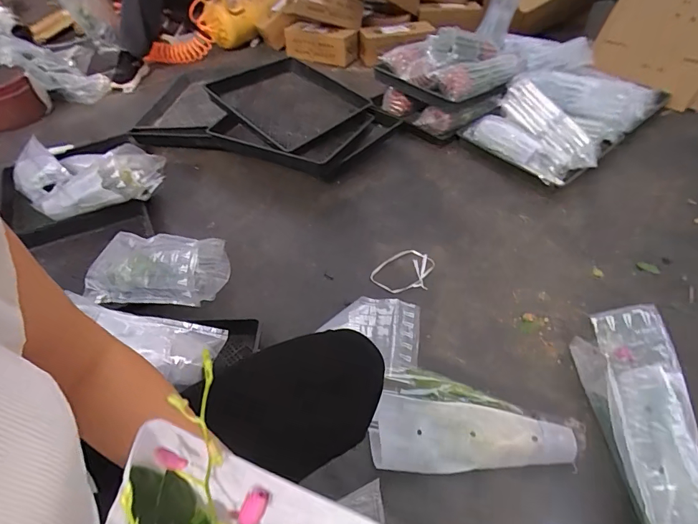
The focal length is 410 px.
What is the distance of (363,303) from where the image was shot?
970 mm

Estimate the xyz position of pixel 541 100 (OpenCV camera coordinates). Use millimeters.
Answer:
(600, -503, 1274)

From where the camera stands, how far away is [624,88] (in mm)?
1181

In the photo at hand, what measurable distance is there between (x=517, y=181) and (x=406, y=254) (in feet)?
1.501

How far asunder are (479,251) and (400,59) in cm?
85.6

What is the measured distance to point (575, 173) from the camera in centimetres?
124.8

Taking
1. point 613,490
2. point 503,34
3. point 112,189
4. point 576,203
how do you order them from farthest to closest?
1. point 503,34
2. point 576,203
3. point 112,189
4. point 613,490

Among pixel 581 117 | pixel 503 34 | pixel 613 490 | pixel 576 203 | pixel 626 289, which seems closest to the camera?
pixel 613 490

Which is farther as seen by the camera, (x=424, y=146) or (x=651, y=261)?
(x=424, y=146)

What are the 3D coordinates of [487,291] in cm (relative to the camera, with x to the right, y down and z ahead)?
(34.7, 7.3, 102.9)

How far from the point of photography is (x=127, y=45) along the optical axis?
1957mm

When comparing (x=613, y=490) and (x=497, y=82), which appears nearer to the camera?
(x=613, y=490)

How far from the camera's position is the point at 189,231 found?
1211 mm

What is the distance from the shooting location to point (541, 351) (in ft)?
2.944

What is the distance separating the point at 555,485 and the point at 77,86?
2190 millimetres

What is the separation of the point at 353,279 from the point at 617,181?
90.4 cm

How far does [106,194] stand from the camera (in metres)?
1.102

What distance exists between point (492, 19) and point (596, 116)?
22.46 inches

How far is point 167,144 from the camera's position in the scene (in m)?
1.489

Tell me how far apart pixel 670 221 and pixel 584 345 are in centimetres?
59.7

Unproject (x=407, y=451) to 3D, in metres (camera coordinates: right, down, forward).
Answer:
(0.103, 0.333, 0.720)

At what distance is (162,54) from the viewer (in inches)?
81.54

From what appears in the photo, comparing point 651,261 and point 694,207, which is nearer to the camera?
point 651,261
